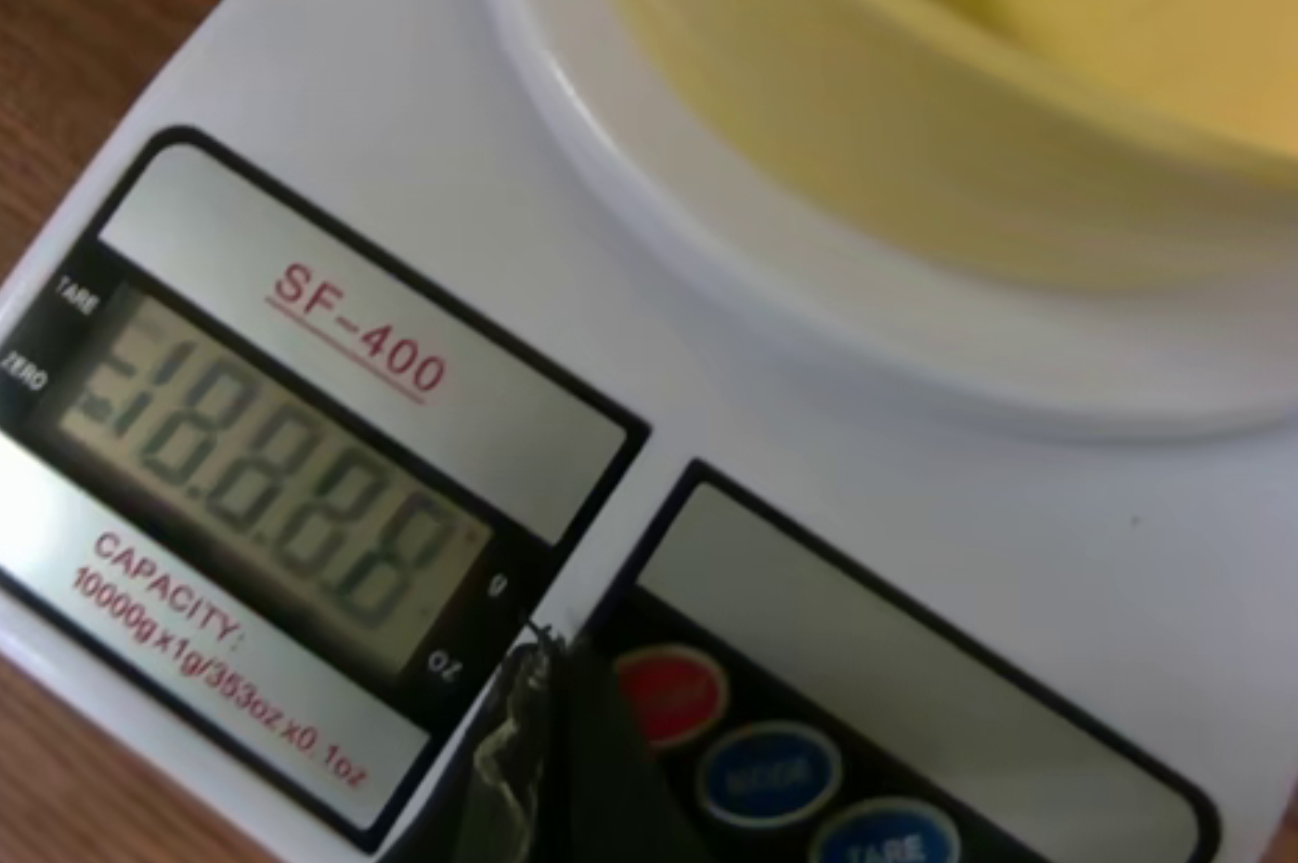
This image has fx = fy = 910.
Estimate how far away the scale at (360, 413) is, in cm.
10.3
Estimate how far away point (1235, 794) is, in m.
0.10
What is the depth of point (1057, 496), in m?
0.10
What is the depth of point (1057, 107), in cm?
8.3
